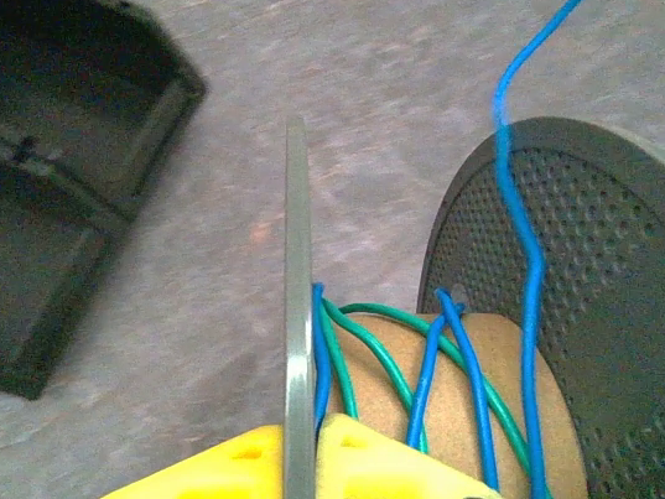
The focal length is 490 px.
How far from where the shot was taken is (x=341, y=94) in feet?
1.365

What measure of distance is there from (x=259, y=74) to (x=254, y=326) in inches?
8.24

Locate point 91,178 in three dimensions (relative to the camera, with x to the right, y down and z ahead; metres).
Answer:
(-0.143, -0.042, 0.280)

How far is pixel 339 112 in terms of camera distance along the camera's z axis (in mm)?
410

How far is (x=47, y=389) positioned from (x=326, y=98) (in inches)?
11.86

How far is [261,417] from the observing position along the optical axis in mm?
319

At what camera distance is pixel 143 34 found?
0.316 m

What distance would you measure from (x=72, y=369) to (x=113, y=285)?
6.0cm

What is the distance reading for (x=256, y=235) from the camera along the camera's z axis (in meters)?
0.359

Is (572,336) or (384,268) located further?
(384,268)

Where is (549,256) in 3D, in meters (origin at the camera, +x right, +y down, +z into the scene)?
(0.060, 0.002, 0.138)

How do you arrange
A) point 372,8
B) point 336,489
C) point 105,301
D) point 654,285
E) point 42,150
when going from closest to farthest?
point 336,489 < point 654,285 < point 42,150 < point 105,301 < point 372,8

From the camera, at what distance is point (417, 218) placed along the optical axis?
39.5 cm

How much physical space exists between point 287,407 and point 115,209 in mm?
274

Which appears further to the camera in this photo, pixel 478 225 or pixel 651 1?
pixel 651 1

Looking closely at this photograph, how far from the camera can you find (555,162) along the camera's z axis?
135 mm

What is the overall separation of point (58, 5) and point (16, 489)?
0.309 metres

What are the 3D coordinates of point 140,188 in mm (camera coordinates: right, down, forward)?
(-126, -40, 313)

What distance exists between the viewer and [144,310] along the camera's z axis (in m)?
0.323

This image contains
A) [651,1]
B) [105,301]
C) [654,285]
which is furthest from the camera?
[651,1]

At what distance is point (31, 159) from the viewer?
10.22 inches

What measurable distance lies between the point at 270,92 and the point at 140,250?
168 millimetres

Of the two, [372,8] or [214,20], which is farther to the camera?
[372,8]
